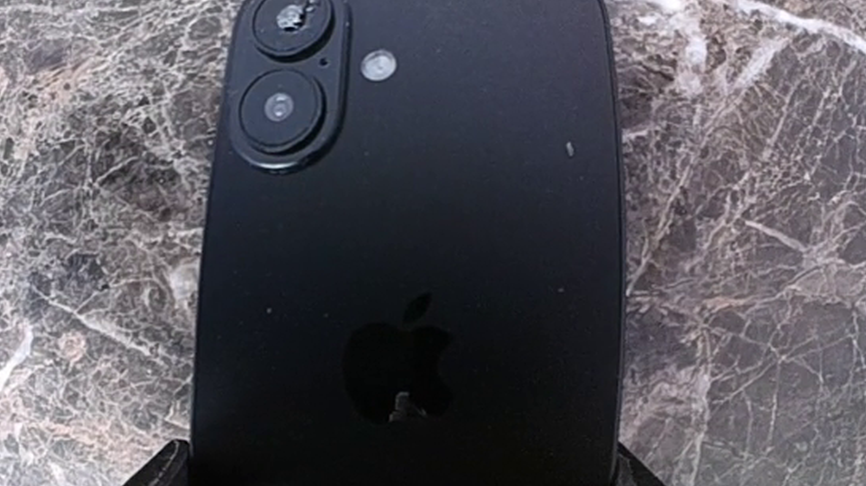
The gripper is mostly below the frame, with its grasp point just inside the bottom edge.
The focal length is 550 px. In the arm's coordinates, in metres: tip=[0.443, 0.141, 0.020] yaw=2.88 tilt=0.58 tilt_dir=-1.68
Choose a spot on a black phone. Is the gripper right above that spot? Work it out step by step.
Black phone: pixel (405, 399)
Spot straight below the gripper: (387, 470)
Offset right in the image ≈ 0.005 m
Offset up in the image ≈ 0.017 m
Image right, in the arm's axes = (cos(yaw), sin(yaw)) = (cos(2.88), sin(2.88)) = (-0.966, 0.259)
Image up, in the arm's axes = (-sin(yaw), cos(yaw)) = (-0.259, -0.966)
Move = offset right · image right + offset up · image up = 0.005 · (-0.966, 0.259) + 0.017 · (-0.259, -0.966) = (-0.009, -0.015) m
Goal = tip + move = (0.443, 0.141) + (-0.009, -0.015) = (0.434, 0.126) m
Distance to move = √((-0.009)² + (-0.015)²) = 0.017 m
Lined up (within 0.02 m)? 0.017 < 0.02, so yes
